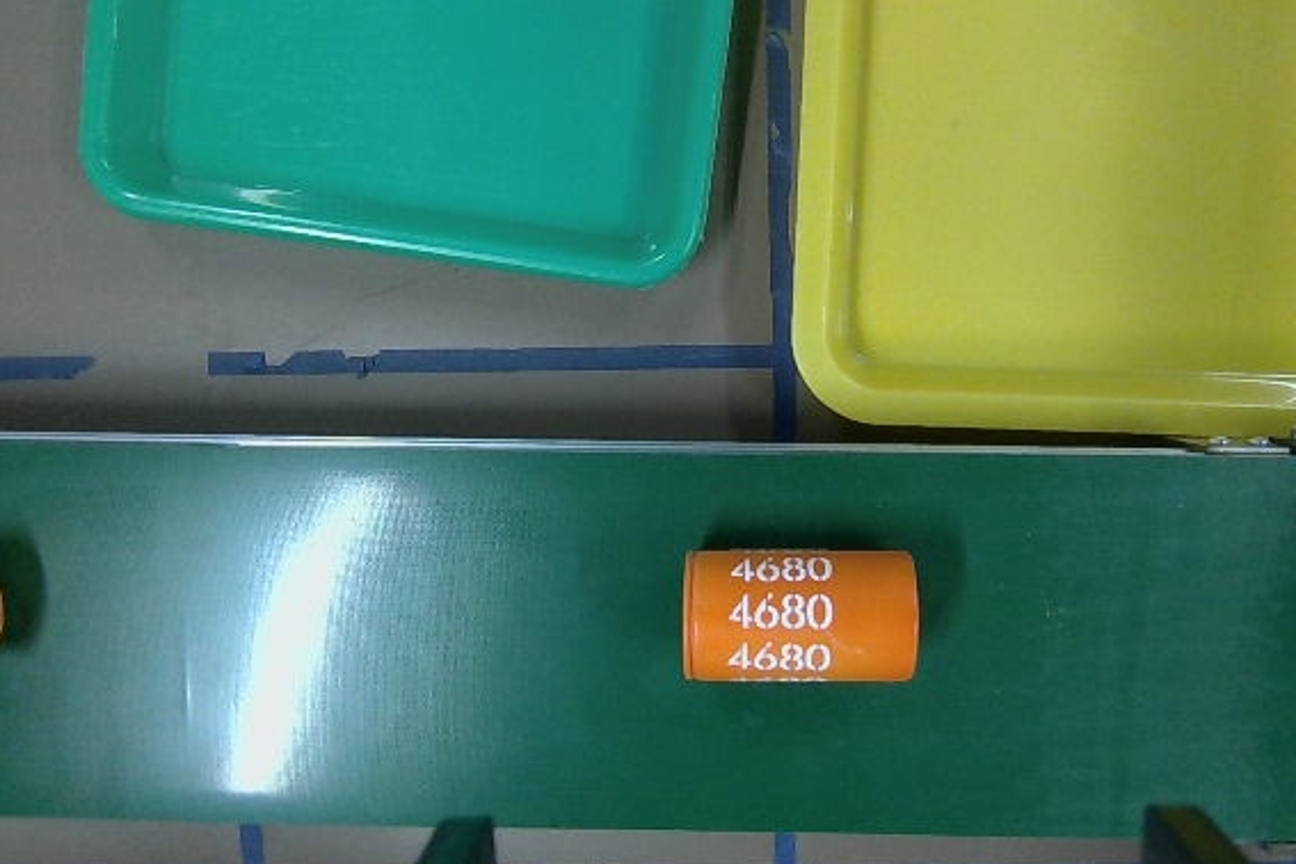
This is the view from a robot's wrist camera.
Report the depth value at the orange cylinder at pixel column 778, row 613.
0.366 metres.

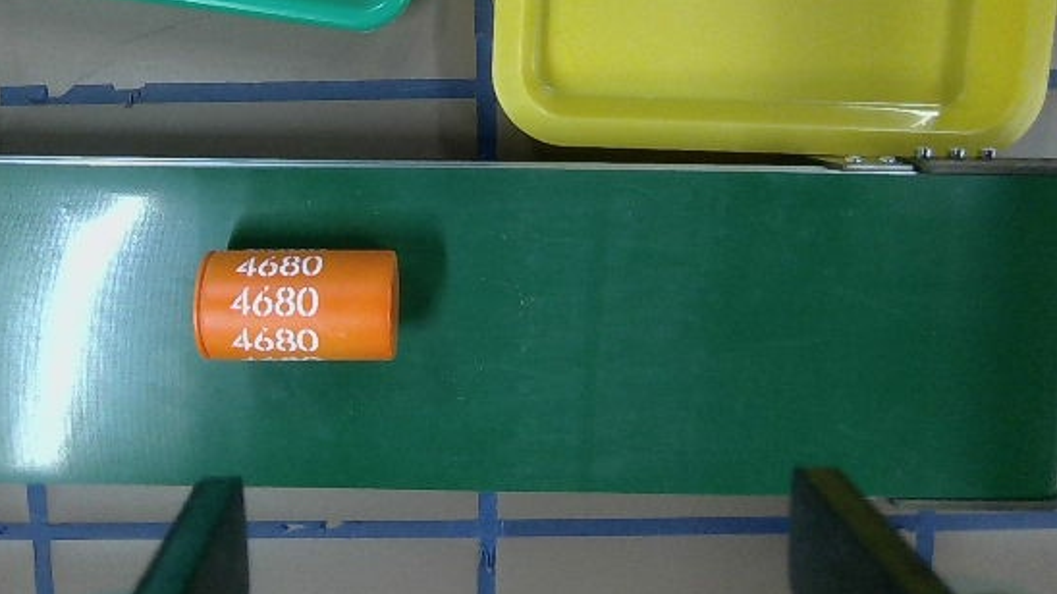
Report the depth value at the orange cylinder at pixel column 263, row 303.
0.365 metres.

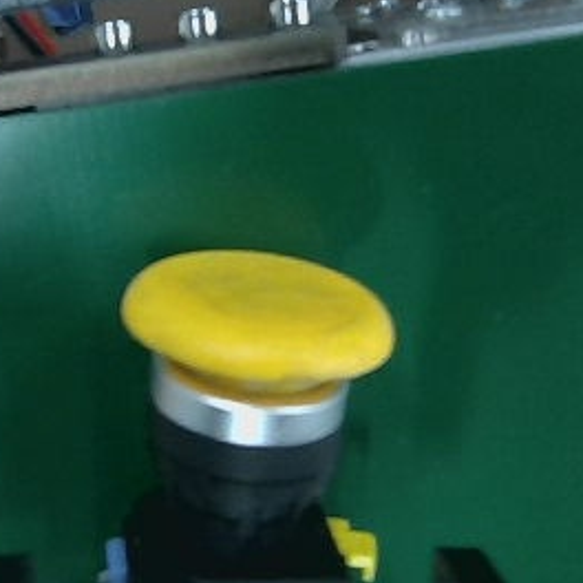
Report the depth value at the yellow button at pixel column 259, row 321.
0.149 metres.

